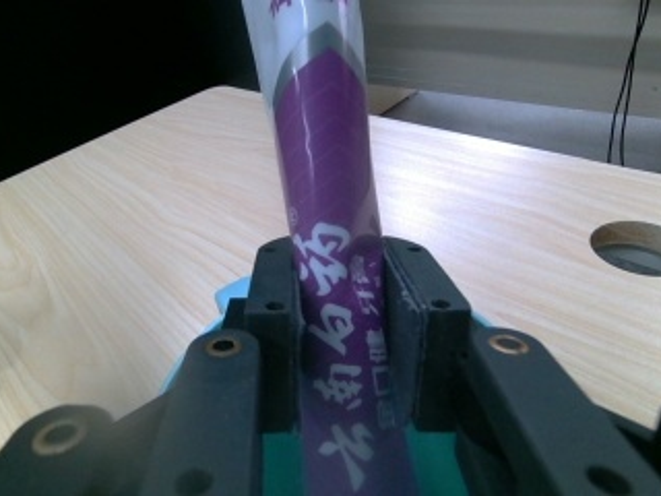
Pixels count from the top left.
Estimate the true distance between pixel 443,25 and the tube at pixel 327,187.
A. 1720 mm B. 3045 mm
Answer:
A.
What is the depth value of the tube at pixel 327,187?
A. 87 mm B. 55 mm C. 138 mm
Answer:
A.
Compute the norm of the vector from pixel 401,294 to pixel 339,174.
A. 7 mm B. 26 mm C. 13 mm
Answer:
B.
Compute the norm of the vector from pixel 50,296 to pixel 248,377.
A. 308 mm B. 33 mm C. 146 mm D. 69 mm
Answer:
A.
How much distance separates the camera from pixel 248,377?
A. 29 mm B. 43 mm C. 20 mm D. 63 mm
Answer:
D.
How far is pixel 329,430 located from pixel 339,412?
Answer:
5 mm
